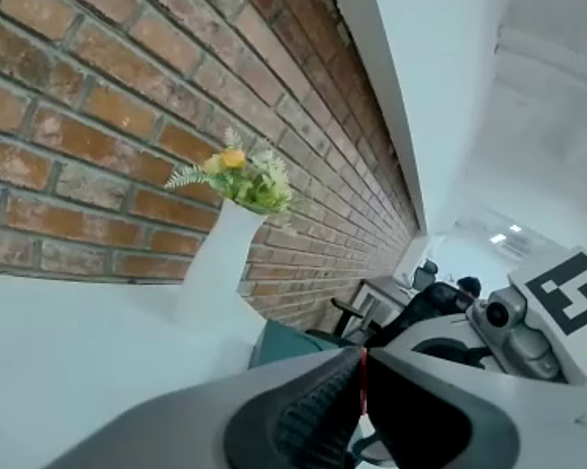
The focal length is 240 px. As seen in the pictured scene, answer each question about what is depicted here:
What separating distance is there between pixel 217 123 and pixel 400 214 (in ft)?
5.120

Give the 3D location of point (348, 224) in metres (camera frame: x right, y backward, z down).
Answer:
(0.246, -1.050, -0.047)

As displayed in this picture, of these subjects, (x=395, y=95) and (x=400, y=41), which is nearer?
(x=400, y=41)

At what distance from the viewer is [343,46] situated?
1.655 feet

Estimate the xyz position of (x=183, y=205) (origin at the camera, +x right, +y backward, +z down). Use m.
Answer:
(-0.214, -0.460, -0.055)

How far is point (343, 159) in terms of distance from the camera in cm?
77.3

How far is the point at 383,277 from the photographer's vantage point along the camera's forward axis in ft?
7.140

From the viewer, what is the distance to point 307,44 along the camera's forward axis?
1.461ft

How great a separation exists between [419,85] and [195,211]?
0.710m

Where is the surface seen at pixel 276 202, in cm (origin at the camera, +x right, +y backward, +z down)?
(-2.9, -39.7, -5.3)

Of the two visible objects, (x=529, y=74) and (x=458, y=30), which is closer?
(x=458, y=30)

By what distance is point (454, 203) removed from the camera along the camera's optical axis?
2495 mm

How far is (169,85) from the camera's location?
13.10 inches

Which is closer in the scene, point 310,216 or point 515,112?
point 310,216

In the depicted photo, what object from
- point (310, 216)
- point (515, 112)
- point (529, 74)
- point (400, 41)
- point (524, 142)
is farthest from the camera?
point (524, 142)

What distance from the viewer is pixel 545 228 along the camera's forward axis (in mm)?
1831

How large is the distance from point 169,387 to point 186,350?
8.5 centimetres

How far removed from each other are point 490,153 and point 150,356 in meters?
3.583

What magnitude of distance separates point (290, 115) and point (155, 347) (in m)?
0.524

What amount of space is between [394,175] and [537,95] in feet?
6.870

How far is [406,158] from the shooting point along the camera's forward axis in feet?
3.045

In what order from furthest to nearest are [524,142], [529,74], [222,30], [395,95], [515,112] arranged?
[524,142], [515,112], [529,74], [395,95], [222,30]

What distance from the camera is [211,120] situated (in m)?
0.415
